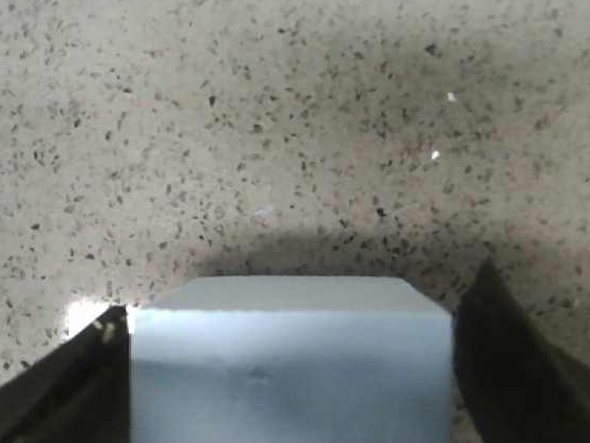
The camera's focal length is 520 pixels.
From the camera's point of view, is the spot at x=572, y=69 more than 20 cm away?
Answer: Nope
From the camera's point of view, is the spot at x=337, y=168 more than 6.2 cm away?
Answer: Yep
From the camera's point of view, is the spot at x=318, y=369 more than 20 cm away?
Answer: Nope
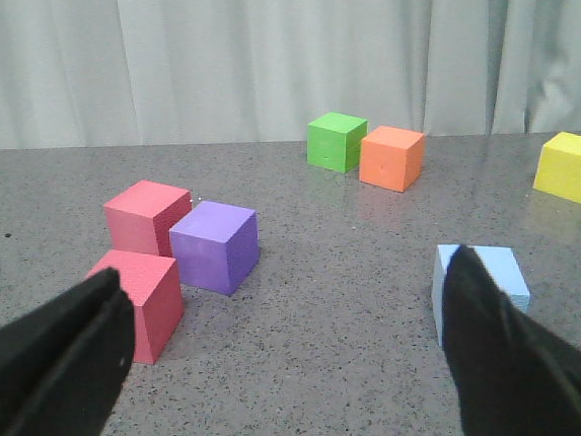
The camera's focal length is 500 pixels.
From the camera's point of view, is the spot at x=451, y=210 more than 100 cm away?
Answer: Nope
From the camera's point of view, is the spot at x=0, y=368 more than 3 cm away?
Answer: Yep
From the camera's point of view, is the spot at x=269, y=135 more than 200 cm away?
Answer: Nope
